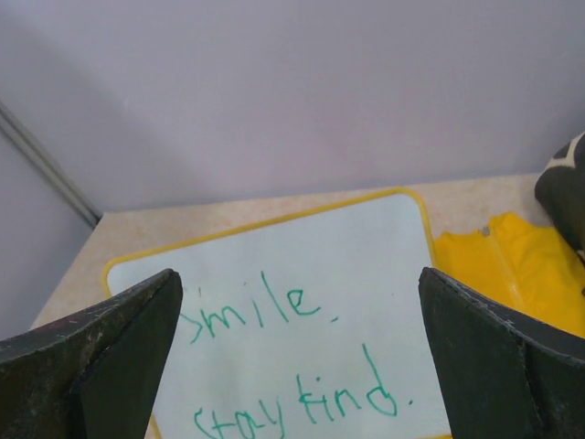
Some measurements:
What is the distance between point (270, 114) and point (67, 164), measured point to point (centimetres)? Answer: 47.8 centimetres
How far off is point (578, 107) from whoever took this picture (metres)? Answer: It's about 0.587 metres away.
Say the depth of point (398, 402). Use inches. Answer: Maybe 16.4 inches.
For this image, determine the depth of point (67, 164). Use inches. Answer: 33.9 inches or so.
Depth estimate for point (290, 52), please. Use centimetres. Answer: 60.4 centimetres, roughly.
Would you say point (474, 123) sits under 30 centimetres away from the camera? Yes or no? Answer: no
